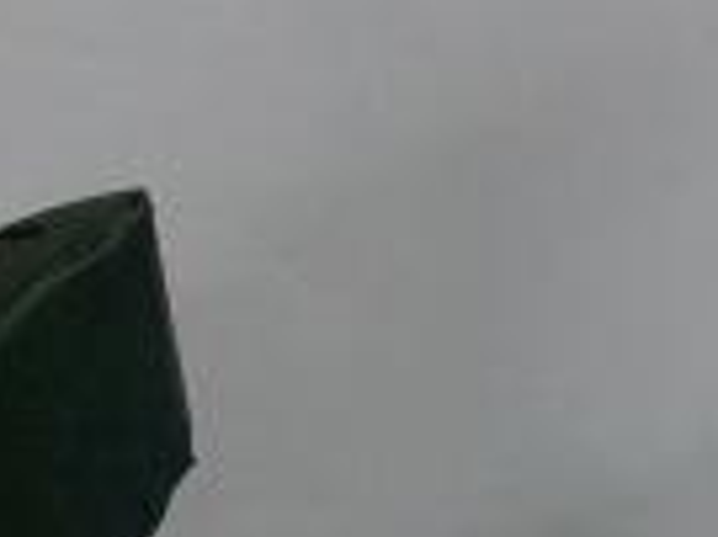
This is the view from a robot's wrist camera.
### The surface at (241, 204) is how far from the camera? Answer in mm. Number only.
179

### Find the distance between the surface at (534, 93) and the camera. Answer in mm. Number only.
182

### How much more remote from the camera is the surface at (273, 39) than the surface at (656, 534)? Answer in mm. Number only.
55

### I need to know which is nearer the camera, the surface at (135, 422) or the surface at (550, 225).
surface at (135, 422)

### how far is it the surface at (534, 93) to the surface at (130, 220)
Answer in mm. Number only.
99

